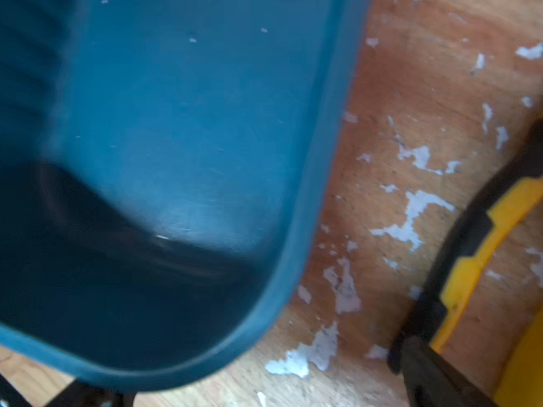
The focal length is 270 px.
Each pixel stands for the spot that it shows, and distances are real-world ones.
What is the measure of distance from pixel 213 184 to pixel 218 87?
0.149 ft

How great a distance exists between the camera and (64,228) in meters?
0.140

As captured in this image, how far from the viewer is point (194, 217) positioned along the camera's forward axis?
0.135 meters

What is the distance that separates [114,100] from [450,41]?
0.166 m

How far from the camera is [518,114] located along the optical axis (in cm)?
11.6

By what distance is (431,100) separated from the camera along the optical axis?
0.121 metres

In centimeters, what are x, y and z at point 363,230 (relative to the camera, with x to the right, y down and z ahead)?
(4.1, 1.1, 12.4)

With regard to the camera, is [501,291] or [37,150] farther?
[37,150]

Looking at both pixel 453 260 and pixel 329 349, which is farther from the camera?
pixel 329 349

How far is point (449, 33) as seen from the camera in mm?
121

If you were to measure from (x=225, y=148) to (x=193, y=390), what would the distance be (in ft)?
0.368

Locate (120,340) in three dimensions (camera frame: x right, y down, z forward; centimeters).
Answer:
(-4.6, 3.9, 8.3)

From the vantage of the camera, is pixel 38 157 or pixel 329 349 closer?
pixel 329 349

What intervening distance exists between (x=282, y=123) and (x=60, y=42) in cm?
12.9

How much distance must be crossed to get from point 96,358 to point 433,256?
0.416 feet

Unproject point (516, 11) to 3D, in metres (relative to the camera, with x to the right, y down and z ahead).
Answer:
(0.105, -0.077, 0.117)

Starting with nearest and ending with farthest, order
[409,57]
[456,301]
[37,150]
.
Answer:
[456,301]
[409,57]
[37,150]

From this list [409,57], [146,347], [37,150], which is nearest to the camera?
[146,347]

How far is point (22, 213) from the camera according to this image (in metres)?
0.131

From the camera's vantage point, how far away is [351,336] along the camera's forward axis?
124 millimetres

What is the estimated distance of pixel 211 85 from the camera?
13.6 cm

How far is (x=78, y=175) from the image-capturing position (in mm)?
146

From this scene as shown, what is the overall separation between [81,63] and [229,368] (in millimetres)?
168
